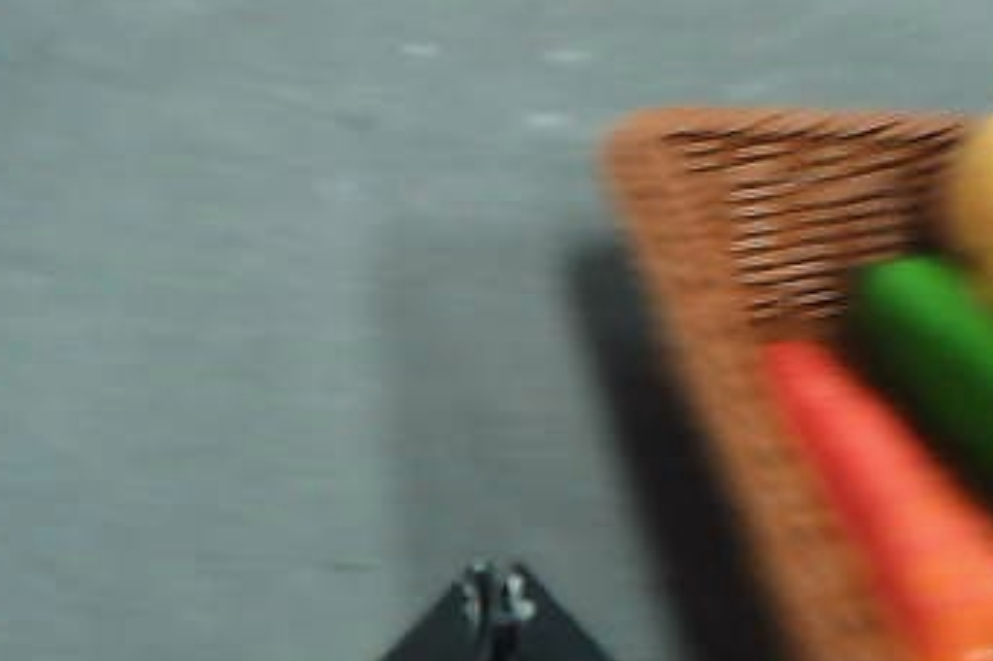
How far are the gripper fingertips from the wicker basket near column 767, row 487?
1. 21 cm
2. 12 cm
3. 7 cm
2.

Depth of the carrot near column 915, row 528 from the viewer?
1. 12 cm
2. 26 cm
2.

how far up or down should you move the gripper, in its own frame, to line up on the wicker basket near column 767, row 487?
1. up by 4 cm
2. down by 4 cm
2.

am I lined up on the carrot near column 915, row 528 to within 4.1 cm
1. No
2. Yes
1.

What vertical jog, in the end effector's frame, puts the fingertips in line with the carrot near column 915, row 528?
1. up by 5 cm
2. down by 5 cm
2.

